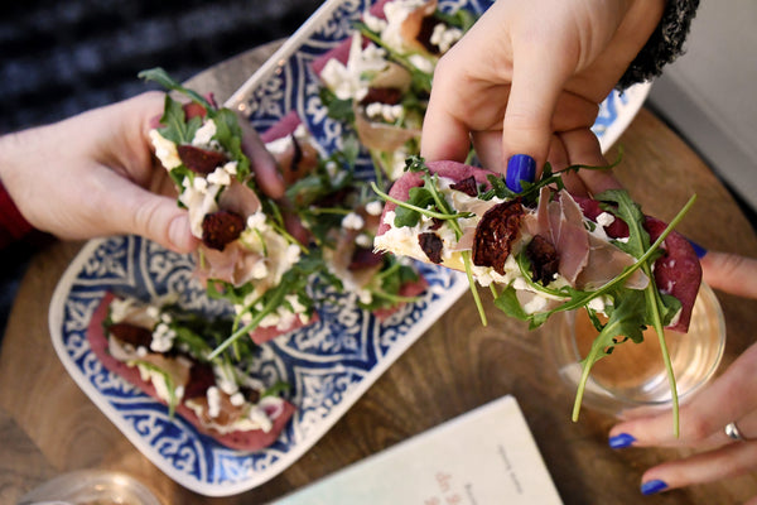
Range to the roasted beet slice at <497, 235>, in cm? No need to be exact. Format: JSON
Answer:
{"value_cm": 40}
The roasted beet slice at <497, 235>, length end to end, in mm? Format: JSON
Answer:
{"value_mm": 29}
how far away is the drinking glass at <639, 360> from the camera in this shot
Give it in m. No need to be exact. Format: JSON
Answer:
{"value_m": 0.52}
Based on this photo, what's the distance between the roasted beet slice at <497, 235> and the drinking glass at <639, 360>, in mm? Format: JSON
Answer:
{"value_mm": 161}
